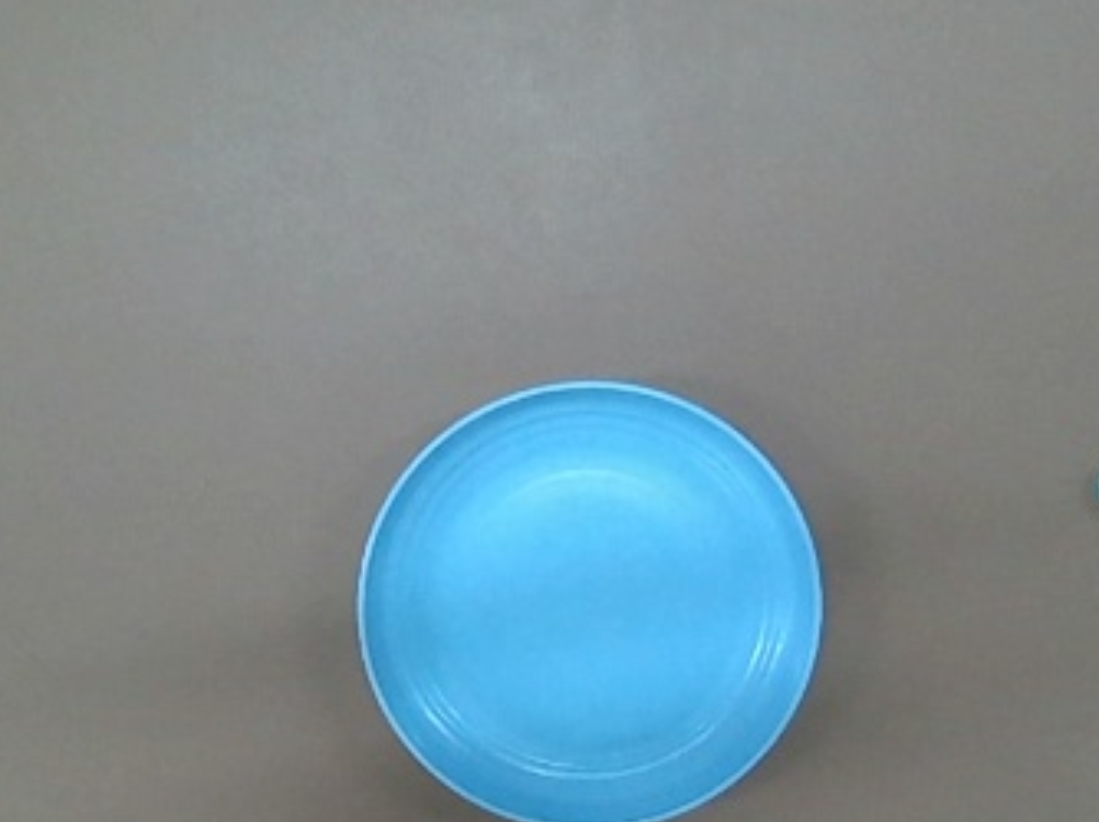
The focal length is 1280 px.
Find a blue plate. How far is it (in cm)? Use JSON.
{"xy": [587, 583], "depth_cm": 55.7}
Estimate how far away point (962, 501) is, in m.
0.556
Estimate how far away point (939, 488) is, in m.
0.555
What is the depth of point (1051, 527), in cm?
55.8
